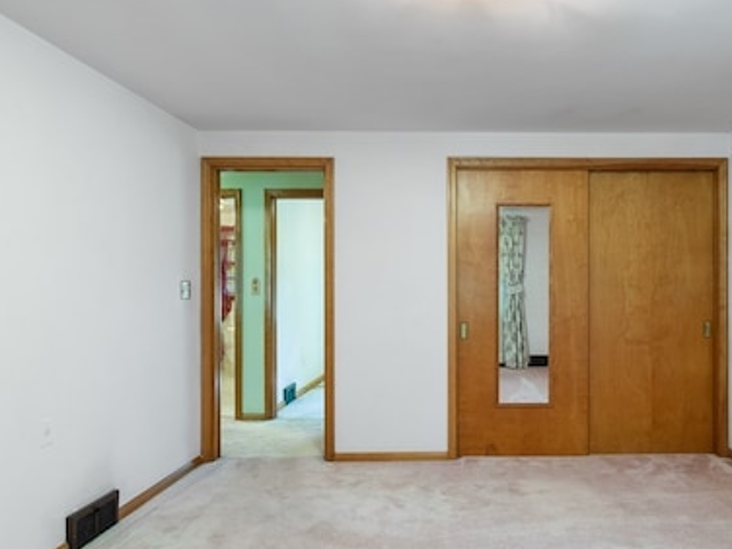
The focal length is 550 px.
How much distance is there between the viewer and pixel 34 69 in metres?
2.66

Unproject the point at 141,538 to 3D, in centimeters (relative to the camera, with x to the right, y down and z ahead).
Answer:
(-106, 129, 287)

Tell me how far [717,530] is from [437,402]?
6.20ft

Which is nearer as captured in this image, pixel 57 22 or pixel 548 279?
pixel 57 22

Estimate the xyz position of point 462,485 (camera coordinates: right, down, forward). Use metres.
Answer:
(0.60, 1.30, 3.29)

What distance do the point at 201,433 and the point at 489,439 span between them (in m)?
2.01

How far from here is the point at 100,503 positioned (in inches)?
115

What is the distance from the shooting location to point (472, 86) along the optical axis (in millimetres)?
2913

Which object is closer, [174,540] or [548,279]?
[174,540]

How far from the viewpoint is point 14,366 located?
251 cm

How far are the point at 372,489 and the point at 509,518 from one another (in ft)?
2.92

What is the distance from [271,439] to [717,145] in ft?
13.3

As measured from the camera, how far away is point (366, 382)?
154 inches

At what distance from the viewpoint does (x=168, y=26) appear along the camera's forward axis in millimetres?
2444

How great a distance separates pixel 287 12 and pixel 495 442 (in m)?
2.96

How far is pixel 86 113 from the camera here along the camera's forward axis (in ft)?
9.83

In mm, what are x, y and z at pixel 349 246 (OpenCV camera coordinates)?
(-82, -190, 3953)

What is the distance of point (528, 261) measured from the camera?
3802 millimetres

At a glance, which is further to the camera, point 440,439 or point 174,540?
point 440,439

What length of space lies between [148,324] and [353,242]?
53.4 inches

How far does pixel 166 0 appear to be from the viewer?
87.7 inches
